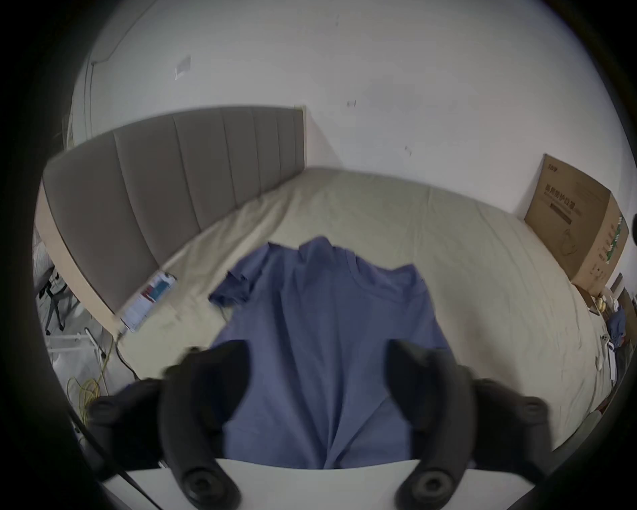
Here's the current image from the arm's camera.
Query: What depth would a depth sensor at the camera report for the surface at (195, 112)? Give it in inches.
Result: 12.8
Query: From the viewpoint of this shot, is the surface at (337, 421) under 2.8 inches away? Write 1 for yes and 0 for no.
Result: 0
Query: quick check: the surface at (337, 281) or the surface at (300, 306) closer to cam?
Result: surface at (300, 306)
Query: depth of the surface at (420, 105)
Give it in inches.
Result: 26.8
Query: How far is the surface at (258, 202) from me, looking through this camera? Give it in inches.
Result: 24.1
Query: how far apart the surface at (420, 105) and the surface at (258, 202)
Give it in inches.
Result: 36.9
Query: What depth does the camera see the surface at (250, 188) at? Give it in inches.
Result: 25.1
